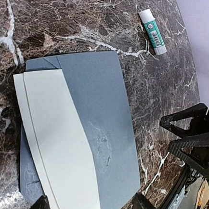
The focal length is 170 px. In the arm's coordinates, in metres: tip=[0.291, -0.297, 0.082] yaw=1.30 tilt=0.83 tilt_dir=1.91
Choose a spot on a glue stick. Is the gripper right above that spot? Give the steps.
Glue stick: at (152, 30)
Going straight down, the gripper lands at: (43, 175)
Offset right in the image ~ 0.195 m
Offset up in the image ~ 0.209 m
Image right, in the arm's axes = (cos(yaw), sin(yaw)) = (cos(1.30), sin(1.30)) = (0.267, 0.964)
Image up, in the arm's axes = (-sin(yaw), cos(yaw)) = (-0.964, 0.267)
Move = offset right * image right + offset up * image up = 0.195 * (0.267, 0.964) + 0.209 * (-0.964, 0.267) = (-0.149, 0.244) m
Goal = tip + move = (0.291, -0.297) + (-0.149, 0.244) = (0.142, -0.053) m
Length of the move = sqrt((-0.149)**2 + 0.244**2) = 0.286 m
Lined up (within 0.02 m)? 0.286 >= 0.02, so no
